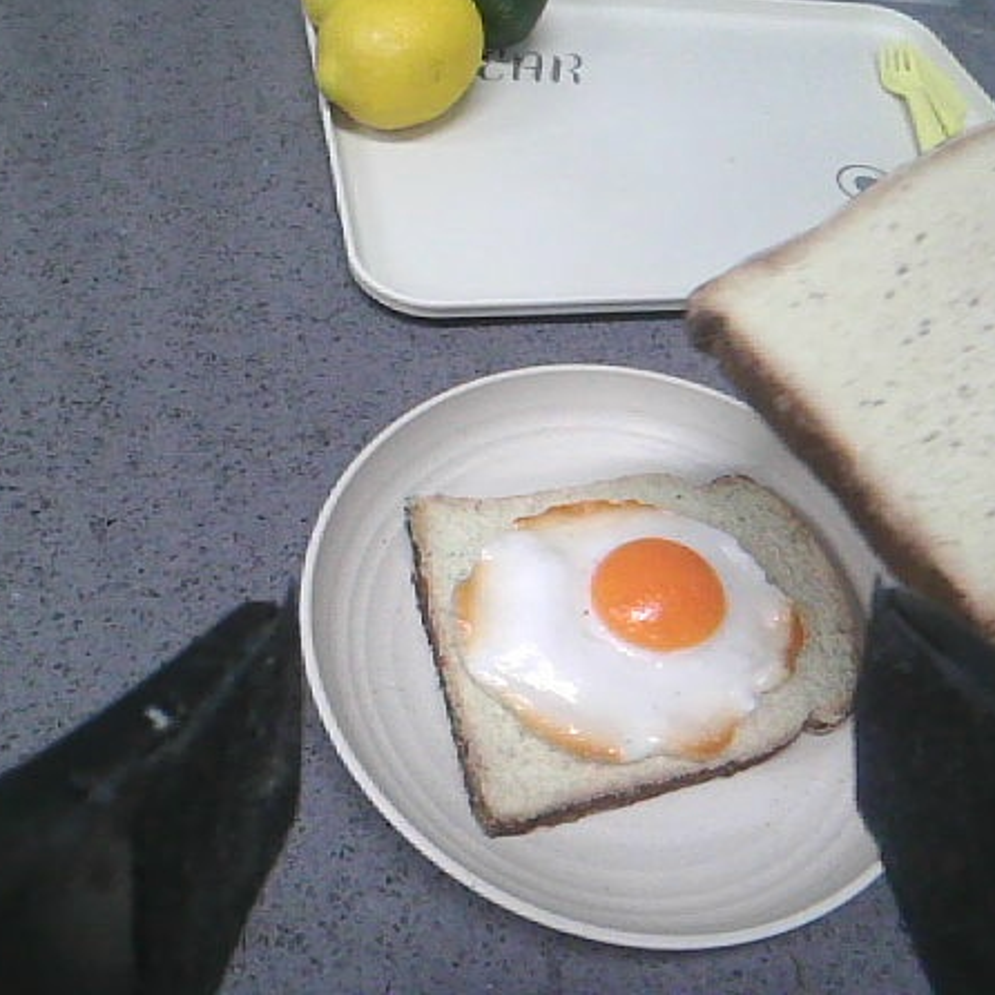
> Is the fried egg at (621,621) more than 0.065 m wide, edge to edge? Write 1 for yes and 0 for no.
1
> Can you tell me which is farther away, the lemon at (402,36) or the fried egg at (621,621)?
The lemon
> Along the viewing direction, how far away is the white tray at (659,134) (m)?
About 0.557 m
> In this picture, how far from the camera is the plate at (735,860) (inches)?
About 12.1 in
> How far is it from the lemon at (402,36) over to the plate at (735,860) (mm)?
About 352 mm
